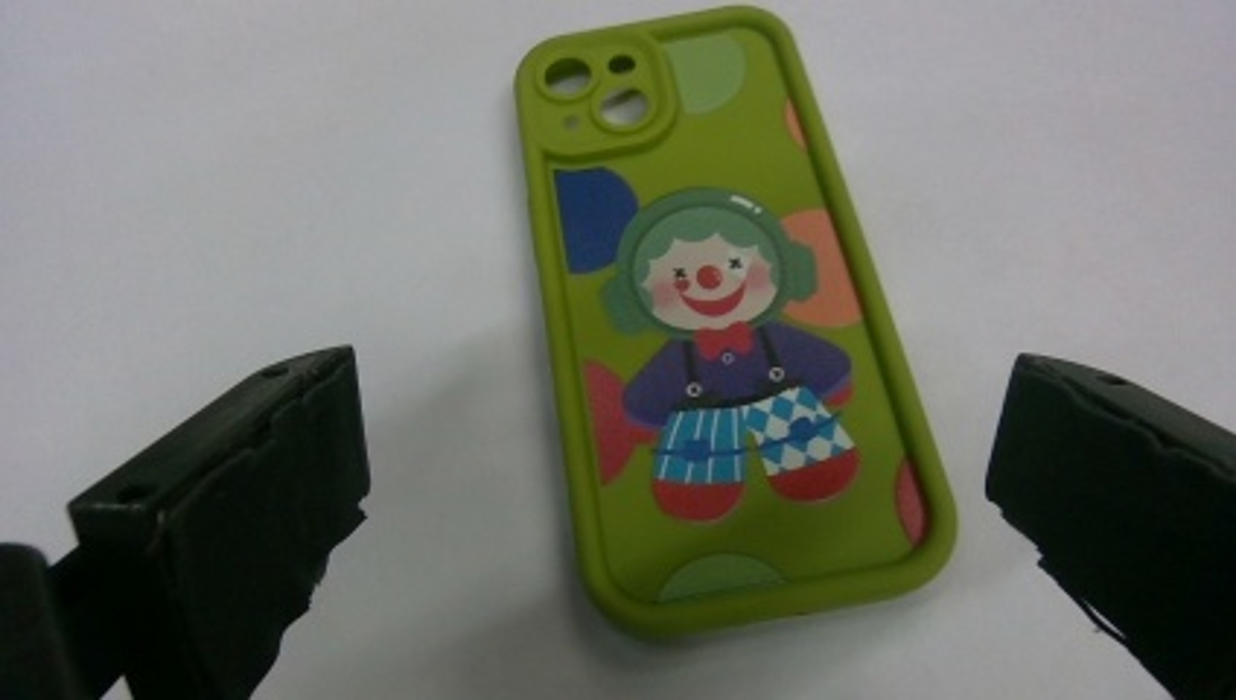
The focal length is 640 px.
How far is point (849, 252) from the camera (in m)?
0.145
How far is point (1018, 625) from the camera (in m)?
0.127
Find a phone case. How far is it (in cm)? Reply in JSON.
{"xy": [762, 503], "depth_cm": 12.8}
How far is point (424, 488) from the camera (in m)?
0.146
